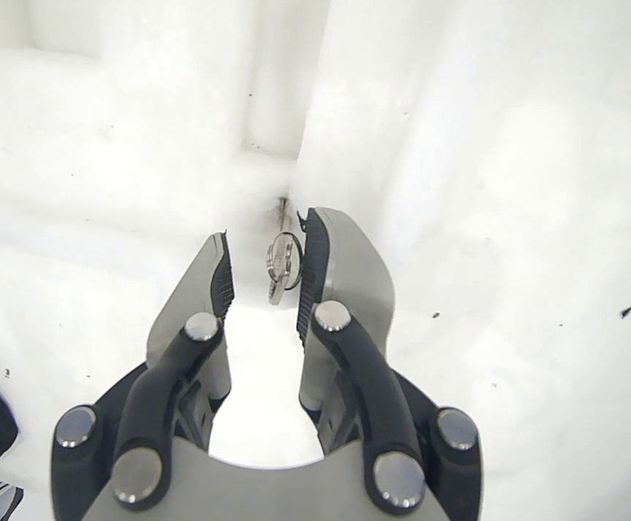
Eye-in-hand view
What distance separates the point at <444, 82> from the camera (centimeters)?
Around 12.8 cm
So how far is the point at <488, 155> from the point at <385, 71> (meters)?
Around 0.056 m
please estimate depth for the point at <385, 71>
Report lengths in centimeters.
Around 12.7 cm
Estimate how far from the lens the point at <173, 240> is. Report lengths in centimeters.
Around 17.4 cm
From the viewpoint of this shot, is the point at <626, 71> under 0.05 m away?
No
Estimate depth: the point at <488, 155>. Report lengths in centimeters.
Around 14.6 cm
